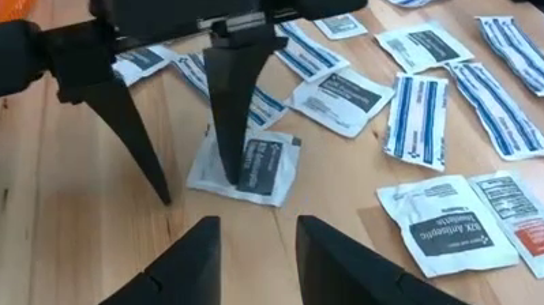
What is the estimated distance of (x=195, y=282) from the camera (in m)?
0.069

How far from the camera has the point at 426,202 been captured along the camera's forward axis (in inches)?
9.71

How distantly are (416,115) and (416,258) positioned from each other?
0.342 feet

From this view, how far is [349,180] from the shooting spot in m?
0.253

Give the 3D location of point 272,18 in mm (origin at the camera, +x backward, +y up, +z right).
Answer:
(-205, 62, -1)

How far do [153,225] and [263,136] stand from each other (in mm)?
87

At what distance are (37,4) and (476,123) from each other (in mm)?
341

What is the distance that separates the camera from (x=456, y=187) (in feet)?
0.841

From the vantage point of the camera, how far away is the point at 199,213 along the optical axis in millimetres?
227

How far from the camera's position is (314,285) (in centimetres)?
9.2

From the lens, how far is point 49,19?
33.1 cm

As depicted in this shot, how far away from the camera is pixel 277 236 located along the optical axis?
22.4cm

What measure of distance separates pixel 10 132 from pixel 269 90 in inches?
6.50

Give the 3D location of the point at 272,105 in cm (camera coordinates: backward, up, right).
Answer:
(-28.7, 3.0, -0.1)

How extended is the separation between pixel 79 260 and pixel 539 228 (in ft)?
0.766

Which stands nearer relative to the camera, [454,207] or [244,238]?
[244,238]

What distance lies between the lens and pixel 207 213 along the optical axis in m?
0.228

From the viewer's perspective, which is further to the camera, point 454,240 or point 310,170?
point 310,170

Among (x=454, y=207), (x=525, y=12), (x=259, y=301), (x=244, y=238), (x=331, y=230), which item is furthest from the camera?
(x=525, y=12)

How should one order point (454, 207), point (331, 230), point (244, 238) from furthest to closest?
point (454, 207) → point (244, 238) → point (331, 230)

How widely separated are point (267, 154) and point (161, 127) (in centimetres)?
6.7

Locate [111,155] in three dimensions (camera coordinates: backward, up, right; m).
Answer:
(-0.246, -0.002, -0.093)

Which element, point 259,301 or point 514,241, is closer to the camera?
point 259,301
